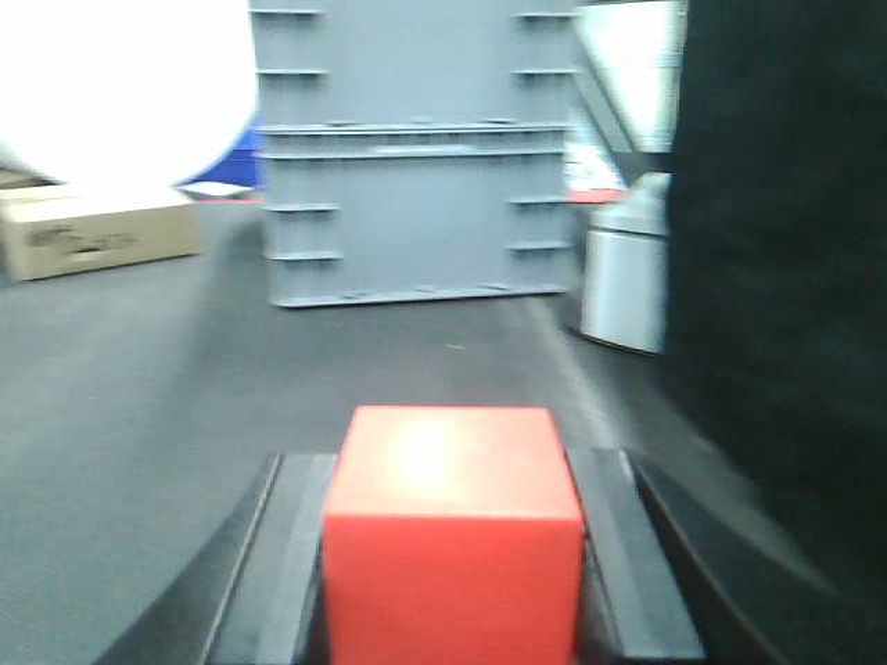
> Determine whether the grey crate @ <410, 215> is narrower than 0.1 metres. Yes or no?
no
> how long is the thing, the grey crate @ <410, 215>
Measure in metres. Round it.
0.38 metres
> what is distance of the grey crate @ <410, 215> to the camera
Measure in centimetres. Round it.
87 centimetres
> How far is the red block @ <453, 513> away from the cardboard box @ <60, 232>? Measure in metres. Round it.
1.09 metres
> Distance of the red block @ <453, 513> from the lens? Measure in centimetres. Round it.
9 centimetres
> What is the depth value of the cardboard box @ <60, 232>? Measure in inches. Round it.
40 inches
